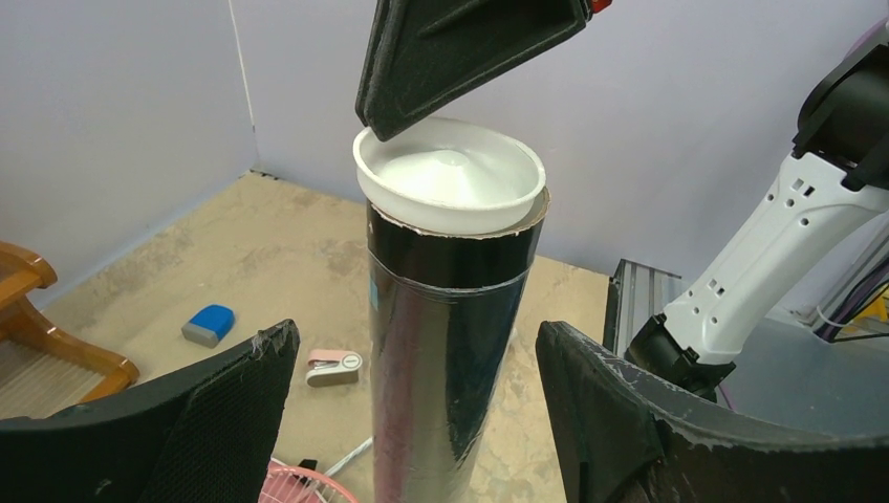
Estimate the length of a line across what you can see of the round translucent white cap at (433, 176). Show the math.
Physical size: about 6.4 cm
Opposite edges: (358, 176), (544, 176)
Size in the image = 544 - 358 = 186 px
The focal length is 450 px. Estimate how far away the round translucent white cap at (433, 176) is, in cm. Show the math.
Depth = focal length * physical size / size in the image = 450 * 6.4 / 186 = 15.5 cm
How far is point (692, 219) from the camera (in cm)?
68.2
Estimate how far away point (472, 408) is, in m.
0.215
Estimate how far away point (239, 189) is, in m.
0.832
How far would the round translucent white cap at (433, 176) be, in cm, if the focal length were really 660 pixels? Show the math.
Depth = focal length * physical size / size in the image = 660 * 6.4 / 186 = 22.7 cm
